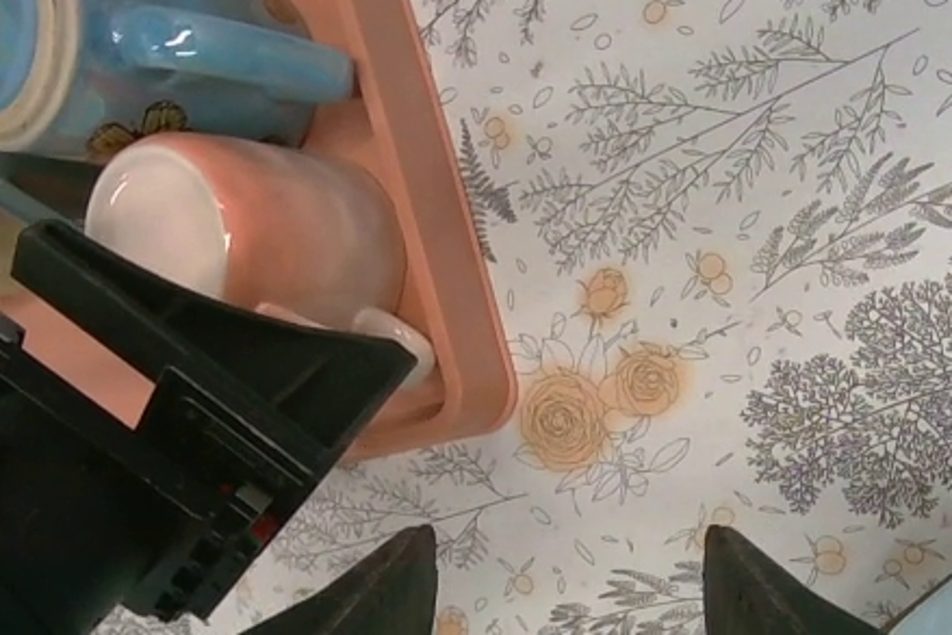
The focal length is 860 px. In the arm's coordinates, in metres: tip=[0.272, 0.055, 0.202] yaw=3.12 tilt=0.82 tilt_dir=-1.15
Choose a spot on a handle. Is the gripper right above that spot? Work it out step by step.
Handle: pixel (293, 68)
Going straight down, the gripper lands at: (786, 418)
Offset right in the image ≈ -0.157 m
Offset up in the image ≈ 0.124 m
Image right, in the arm's axes = (cos(yaw), sin(yaw)) = (cos(3.12), sin(3.12)) = (-1.000, 0.022)
Image up, in the arm's axes = (-sin(yaw), cos(yaw)) = (-0.022, -1.000)
Move = offset right * image right + offset up * image up = -0.157 * (-1.000, 0.022) + 0.124 * (-0.022, -1.000) = (0.154, -0.127) m
Goal = tip + move = (0.272, 0.055) + (0.154, -0.127) = (0.426, -0.072) m
Distance to move = sqrt(0.154^2 + (-0.127)^2) = 0.200 m
Lined up (within 0.02 m)? 0.200 >= 0.02, so no
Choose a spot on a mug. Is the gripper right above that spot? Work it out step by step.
Mug: pixel (274, 230)
Going straight down, the gripper lands at: (786, 418)
Offset right in the image ≈ -0.159 m
Offset up in the image ≈ 0.068 m
Image right, in the arm's axes = (cos(yaw), sin(yaw)) = (cos(3.12), sin(3.12)) = (-1.000, 0.022)
Image up, in the arm's axes = (-sin(yaw), cos(yaw)) = (-0.022, -1.000)
Move = offset right * image right + offset up * image up = -0.159 * (-1.000, 0.022) + 0.068 * (-0.022, -1.000) = (0.158, -0.071) m
Goal = tip + move = (0.272, 0.055) + (0.158, -0.071) = (0.430, -0.016) m
Distance to move = sqrt(0.158^2 + (-0.071)^2) = 0.173 m
Lined up (within 0.02 m)? 0.173 >= 0.02, so no
